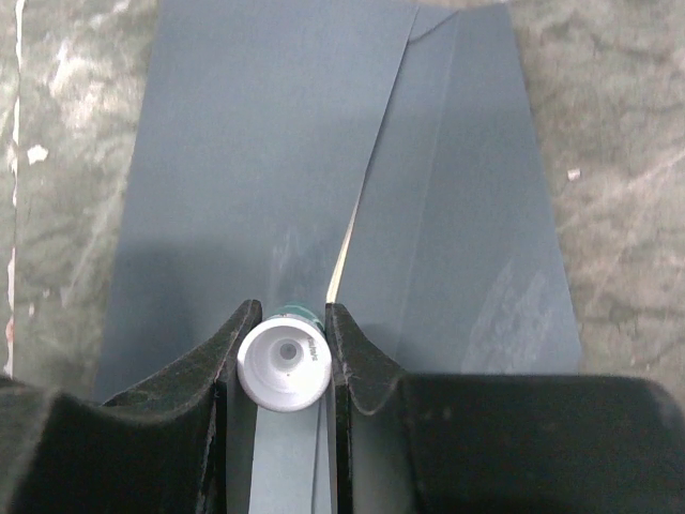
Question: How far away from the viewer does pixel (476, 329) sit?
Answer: 17.1 centimeters

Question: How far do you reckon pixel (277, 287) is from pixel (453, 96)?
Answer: 9.5 centimeters

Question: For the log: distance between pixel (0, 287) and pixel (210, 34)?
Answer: 12.8 centimeters

